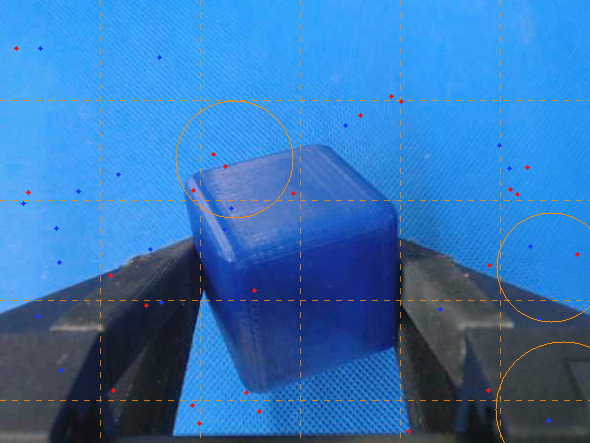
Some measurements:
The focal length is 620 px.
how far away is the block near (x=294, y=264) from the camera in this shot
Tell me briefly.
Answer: I'd say 0.117 m.
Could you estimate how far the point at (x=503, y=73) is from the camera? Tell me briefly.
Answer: About 0.202 m.
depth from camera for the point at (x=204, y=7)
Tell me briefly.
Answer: The depth is 0.209 m.
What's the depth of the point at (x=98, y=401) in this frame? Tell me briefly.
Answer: Somewhere near 0.090 m.
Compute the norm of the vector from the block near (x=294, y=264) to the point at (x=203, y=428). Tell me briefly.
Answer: It's about 0.077 m.
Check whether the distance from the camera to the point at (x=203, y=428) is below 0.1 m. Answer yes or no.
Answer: no
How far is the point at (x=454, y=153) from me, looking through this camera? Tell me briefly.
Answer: Somewhere near 0.194 m.
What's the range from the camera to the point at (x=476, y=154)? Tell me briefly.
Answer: Depth: 0.194 m.
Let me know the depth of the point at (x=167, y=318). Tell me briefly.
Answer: 0.124 m, roughly.
